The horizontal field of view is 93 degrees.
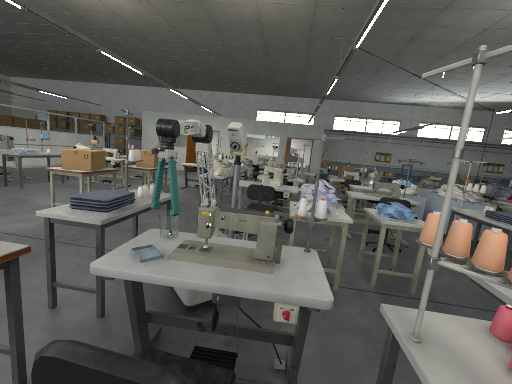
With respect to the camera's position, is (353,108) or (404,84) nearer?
(404,84)

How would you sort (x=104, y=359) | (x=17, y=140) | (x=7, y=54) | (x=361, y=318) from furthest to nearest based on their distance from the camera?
(x=7, y=54)
(x=17, y=140)
(x=361, y=318)
(x=104, y=359)

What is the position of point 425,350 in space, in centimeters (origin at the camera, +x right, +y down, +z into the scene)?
(52.5, 49.1, 75.3)

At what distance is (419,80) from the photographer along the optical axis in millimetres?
9918

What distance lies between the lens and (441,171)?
14381 mm

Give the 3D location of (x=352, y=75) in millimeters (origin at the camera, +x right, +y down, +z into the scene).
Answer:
(4014, -4846, 10113)

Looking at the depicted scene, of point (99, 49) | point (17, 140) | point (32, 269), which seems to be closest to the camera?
point (32, 269)

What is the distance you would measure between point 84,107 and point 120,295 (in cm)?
1944.8

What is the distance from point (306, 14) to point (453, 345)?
7277mm

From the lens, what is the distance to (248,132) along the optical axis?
11627mm

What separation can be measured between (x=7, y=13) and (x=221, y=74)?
7403mm

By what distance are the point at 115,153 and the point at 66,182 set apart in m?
1.582

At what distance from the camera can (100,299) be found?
1.751 m

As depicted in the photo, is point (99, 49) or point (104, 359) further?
point (99, 49)

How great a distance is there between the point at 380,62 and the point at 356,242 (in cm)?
753.0

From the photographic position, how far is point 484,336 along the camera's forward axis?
33.27 inches

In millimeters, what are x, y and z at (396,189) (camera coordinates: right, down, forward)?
(2365, -42, 4092)

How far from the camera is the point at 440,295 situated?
2588mm

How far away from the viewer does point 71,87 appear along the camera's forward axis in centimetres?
1673.6

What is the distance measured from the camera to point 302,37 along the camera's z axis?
287.09 inches

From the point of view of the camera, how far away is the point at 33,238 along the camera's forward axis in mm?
2974

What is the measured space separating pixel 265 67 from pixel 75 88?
14.489 metres

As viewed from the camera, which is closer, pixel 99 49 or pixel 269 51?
pixel 99 49
